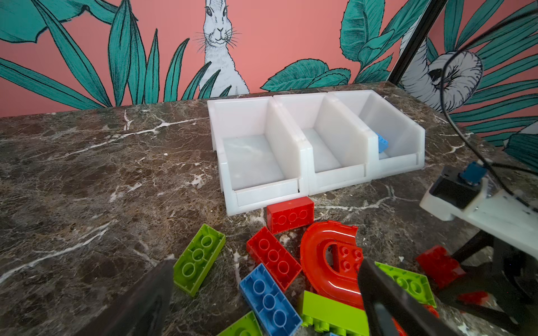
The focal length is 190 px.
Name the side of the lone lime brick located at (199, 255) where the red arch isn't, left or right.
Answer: left
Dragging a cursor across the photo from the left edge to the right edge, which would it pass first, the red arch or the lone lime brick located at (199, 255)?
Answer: the lone lime brick
